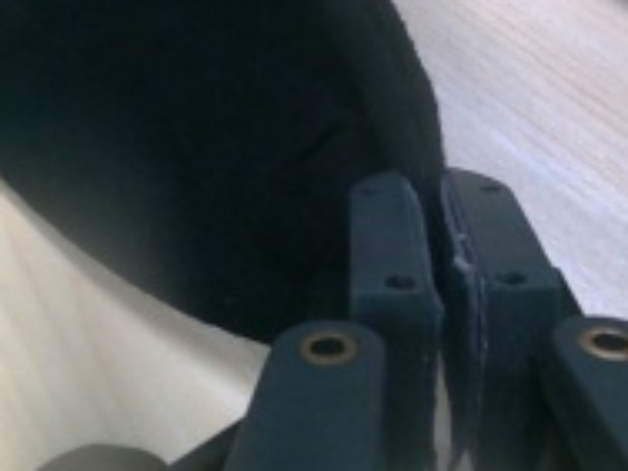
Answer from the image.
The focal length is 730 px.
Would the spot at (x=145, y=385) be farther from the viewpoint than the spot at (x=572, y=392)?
Yes.

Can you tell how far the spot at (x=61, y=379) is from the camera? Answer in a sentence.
The picture puts the spot at (x=61, y=379) at a depth of 13.6 centimetres.

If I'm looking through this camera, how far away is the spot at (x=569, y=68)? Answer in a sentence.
The scene depth at the spot at (x=569, y=68) is 13.4 centimetres.

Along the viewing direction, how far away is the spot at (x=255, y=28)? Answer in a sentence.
The scene depth at the spot at (x=255, y=28) is 13.9 centimetres.

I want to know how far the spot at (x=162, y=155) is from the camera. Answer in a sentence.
The spot at (x=162, y=155) lies at roughly 13.2 centimetres from the camera.

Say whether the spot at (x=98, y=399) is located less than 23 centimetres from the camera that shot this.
Yes.

